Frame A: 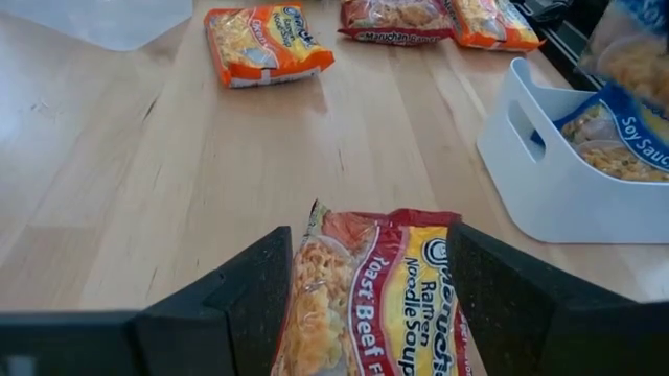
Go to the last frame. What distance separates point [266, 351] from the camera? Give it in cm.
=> Close to 8.1 cm.
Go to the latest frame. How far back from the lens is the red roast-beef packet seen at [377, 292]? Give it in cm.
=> About 18.1 cm from the camera.
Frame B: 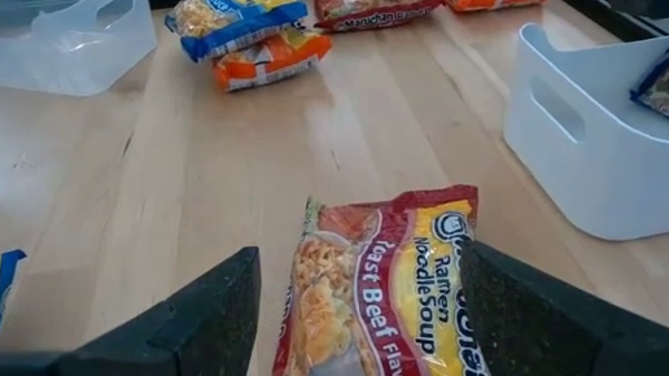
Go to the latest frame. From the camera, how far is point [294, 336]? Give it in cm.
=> Estimated at 19.6 cm.
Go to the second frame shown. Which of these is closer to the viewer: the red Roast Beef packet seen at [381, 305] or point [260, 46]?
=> the red Roast Beef packet seen at [381, 305]
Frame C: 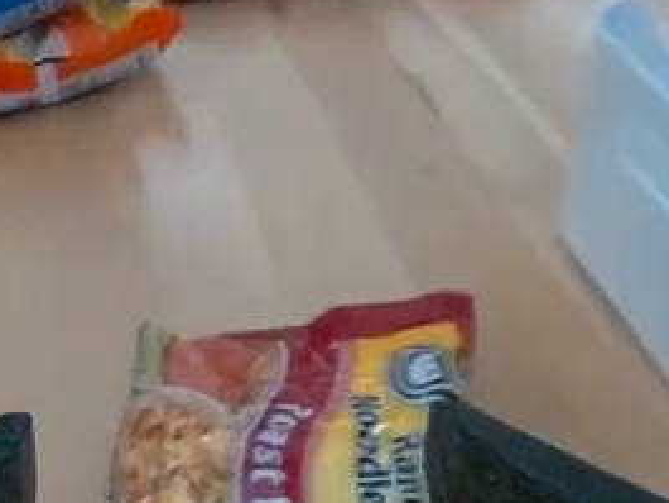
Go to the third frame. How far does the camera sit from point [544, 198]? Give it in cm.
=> Somewhere near 34.9 cm.
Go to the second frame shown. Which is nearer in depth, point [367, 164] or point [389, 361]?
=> I'd say point [389, 361].
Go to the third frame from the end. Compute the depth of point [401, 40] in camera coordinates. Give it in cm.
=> Estimated at 42.2 cm.
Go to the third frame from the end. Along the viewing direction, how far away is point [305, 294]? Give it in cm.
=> 18.0 cm.
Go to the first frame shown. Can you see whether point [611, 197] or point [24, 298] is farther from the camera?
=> Point [611, 197] is further away.
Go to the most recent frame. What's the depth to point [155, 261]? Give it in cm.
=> About 30.6 cm.
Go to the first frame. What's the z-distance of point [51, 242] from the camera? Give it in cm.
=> I'd say 20.5 cm.
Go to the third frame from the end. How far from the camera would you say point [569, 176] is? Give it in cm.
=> It's roughly 21.6 cm from the lens.
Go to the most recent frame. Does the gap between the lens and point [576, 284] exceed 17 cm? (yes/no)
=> Yes
